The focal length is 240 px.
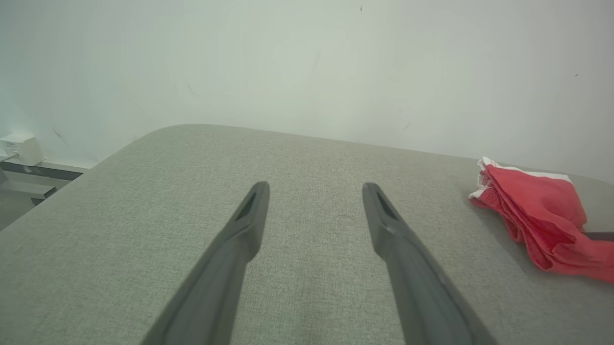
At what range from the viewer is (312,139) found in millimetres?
447

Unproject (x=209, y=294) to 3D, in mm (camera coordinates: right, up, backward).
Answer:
(-25, -30, -59)

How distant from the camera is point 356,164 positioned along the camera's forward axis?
37.5 centimetres

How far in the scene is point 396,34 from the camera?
1.707 feet

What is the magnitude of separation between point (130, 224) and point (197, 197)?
71 millimetres

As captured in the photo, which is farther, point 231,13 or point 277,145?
point 231,13

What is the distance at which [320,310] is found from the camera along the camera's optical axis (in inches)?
7.28

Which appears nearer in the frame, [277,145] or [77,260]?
[77,260]

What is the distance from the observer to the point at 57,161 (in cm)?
75.0

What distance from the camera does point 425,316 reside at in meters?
0.057

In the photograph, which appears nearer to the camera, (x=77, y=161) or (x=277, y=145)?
(x=277, y=145)

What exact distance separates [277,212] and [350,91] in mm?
446

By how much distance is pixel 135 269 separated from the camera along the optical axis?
19.7cm

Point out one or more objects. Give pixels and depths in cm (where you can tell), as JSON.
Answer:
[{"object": "small white box", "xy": [21, 149]}, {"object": "garment", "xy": [532, 215], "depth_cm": 22.7}]

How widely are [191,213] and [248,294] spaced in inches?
4.59

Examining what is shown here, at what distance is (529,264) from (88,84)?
38.68 inches

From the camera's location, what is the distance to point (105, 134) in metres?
0.689

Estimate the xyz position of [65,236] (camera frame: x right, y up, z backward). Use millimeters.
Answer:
(-239, -56, -218)
